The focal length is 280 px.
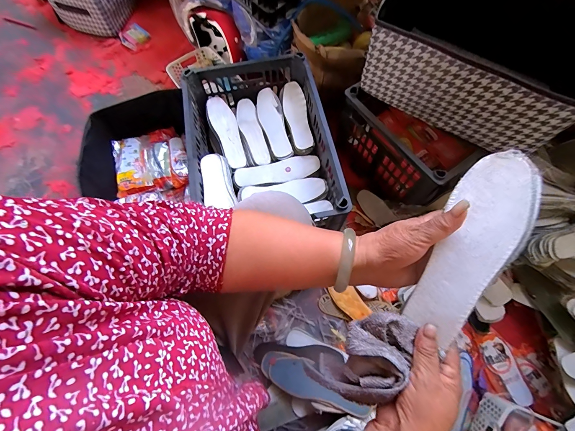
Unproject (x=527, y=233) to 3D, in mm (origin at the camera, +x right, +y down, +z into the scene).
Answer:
(229, 17, 263)

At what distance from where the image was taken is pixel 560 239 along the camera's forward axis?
24.94 inches

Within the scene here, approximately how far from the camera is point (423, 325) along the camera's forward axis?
29.0cm

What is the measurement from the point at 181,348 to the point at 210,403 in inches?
2.19

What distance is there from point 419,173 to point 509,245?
47.9cm

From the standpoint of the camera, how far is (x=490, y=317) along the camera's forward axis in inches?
27.23

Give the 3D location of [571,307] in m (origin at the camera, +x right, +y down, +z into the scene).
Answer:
(0.667, 0.216, 0.648)

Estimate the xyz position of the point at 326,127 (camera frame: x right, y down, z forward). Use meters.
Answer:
(0.099, -0.225, 0.702)

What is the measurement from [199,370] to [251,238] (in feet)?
0.439

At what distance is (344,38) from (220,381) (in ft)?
3.461

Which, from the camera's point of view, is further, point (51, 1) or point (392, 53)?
point (51, 1)

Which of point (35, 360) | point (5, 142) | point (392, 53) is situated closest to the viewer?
point (35, 360)

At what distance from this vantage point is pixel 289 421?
0.689 meters

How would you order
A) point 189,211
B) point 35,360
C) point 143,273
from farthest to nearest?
point 189,211 > point 143,273 > point 35,360

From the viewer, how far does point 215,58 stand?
1055 millimetres

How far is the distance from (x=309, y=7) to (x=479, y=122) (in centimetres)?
60.5

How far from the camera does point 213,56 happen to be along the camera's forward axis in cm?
105.2

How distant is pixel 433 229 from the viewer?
282 millimetres

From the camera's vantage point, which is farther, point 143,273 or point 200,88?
point 200,88

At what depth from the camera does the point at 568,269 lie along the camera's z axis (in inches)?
27.13

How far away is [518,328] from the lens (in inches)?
29.82

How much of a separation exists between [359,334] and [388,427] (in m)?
0.083
